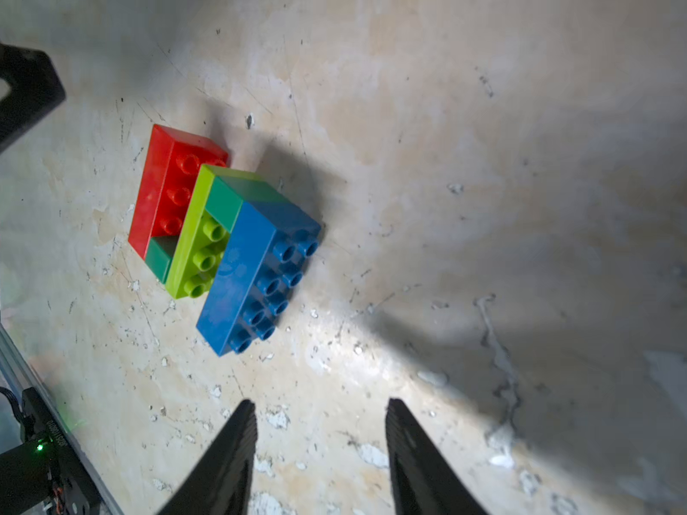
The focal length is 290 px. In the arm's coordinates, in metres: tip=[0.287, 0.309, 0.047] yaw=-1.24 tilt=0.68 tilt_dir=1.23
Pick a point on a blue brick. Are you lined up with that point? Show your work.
Blue brick: at (240, 272)
Going straight down, the gripper lands at: (314, 414)
Offset right in the image ~ -0.037 m
Offset up in the image ~ 0.041 m
Image right, in the arm's axes = (cos(yaw), sin(yaw)) = (cos(-1.24), sin(-1.24)) = (0.325, -0.946)
Image up, in the arm's axes = (-sin(yaw), cos(yaw)) = (0.946, 0.325)
Move = offset right * image right + offset up * image up = -0.037 * (0.325, -0.946) + 0.041 * (0.946, 0.325) = (0.027, 0.048) m
New position = tip + move = (0.287, 0.309) + (0.027, 0.048) = (0.314, 0.357) m
Length of the move = sqrt(0.027**2 + 0.048**2) = 0.055 m
Lined up (within 0.02 m)? 0.055 >= 0.02, so no
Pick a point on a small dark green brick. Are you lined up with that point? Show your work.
Small dark green brick: at (159, 262)
Going straight down, the gripper lands at: (314, 414)
Offset right in the image ~ -0.094 m
Offset up in the image ~ 0.042 m
Image right, in the arm's axes = (cos(yaw), sin(yaw)) = (cos(-1.24), sin(-1.24)) = (0.325, -0.946)
Image up, in the arm's axes = (-sin(yaw), cos(yaw)) = (0.946, 0.325)
Move = offset right * image right + offset up * image up = -0.094 * (0.325, -0.946) + 0.042 * (0.946, 0.325) = (0.009, 0.103) m
New position = tip + move = (0.287, 0.309) + (0.009, 0.103) = (0.296, 0.412) m
Length of the move = sqrt(0.009**2 + 0.103**2) = 0.103 m
Lined up (within 0.02 m)? 0.103 >= 0.02, so no
